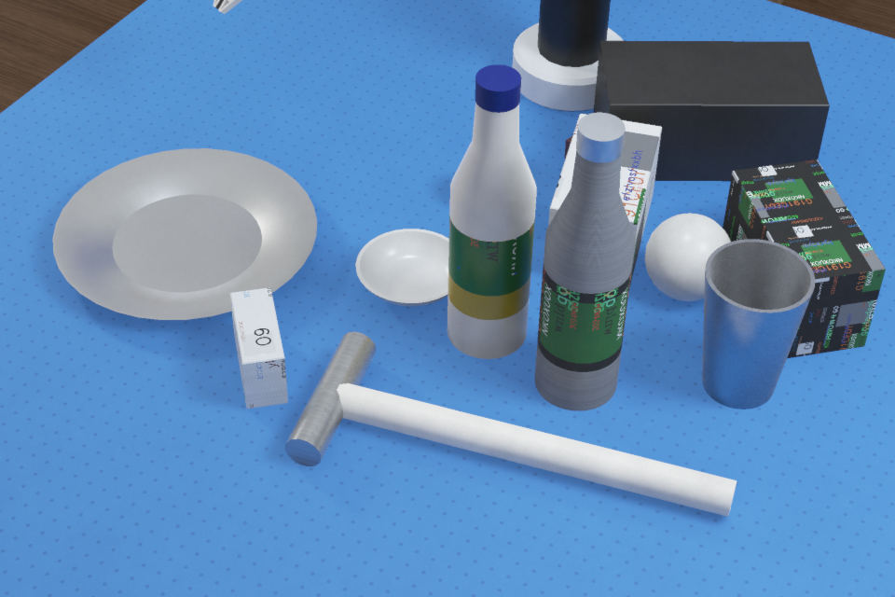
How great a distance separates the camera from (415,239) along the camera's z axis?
1.255m

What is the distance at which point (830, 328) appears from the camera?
1.172 meters

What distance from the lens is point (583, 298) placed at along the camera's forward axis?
3.506 feet

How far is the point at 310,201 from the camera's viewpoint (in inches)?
50.50

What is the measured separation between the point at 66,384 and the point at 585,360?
0.375 meters

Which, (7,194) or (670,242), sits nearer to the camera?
(670,242)

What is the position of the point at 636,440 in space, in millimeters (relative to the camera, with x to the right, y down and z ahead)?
(133, 100, 1124)

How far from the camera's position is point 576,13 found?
1356mm

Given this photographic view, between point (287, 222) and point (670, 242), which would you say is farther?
point (287, 222)

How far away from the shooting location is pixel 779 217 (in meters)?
1.180

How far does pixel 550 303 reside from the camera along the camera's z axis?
1089mm

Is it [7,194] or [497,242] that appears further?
[7,194]

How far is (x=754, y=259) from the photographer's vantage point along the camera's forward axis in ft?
3.699

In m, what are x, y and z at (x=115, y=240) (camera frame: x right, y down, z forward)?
(-0.263, -0.046, 1.264)

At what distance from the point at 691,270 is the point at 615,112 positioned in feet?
0.557

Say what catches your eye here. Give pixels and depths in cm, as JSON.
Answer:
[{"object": "bottle", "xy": [491, 226], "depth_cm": 109.2}, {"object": "bowl", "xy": [406, 267], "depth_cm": 124.7}]

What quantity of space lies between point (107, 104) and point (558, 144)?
0.396 m

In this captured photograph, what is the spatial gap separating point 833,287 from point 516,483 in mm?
270
